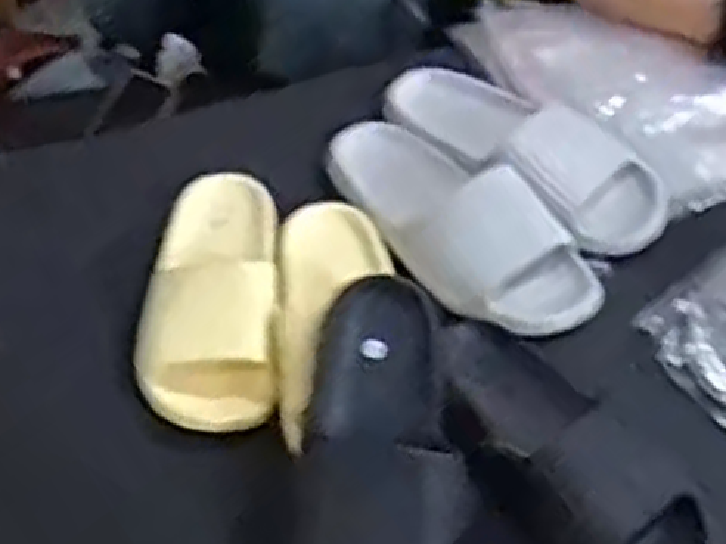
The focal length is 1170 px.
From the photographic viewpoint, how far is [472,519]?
0.780 meters

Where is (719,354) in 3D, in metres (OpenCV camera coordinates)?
(0.262, 0.061, 0.860)

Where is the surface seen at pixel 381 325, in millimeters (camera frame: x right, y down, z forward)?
(13, 38, 831)

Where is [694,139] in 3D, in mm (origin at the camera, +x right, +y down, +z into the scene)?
(292, -117, 1032)

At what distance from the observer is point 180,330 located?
86.0cm

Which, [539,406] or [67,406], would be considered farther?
[67,406]

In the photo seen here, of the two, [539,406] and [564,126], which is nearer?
[539,406]

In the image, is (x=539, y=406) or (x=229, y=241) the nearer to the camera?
(x=539, y=406)

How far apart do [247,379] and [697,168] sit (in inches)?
17.12

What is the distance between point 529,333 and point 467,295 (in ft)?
0.185

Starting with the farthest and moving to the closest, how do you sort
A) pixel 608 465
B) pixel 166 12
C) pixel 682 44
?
1. pixel 166 12
2. pixel 682 44
3. pixel 608 465

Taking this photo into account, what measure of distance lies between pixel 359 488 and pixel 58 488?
9.34 inches

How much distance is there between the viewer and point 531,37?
1.105 meters

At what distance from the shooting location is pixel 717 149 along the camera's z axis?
1.018m

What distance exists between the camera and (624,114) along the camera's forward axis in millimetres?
1060

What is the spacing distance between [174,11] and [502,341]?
0.814 metres

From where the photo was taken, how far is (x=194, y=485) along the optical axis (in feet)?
2.752

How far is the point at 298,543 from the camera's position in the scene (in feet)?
2.518

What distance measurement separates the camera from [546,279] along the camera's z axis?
909mm

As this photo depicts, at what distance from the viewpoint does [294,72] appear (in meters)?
1.384

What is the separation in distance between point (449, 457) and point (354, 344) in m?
0.107

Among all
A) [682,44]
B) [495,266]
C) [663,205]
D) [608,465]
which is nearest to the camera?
[608,465]

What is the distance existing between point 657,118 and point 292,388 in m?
0.446
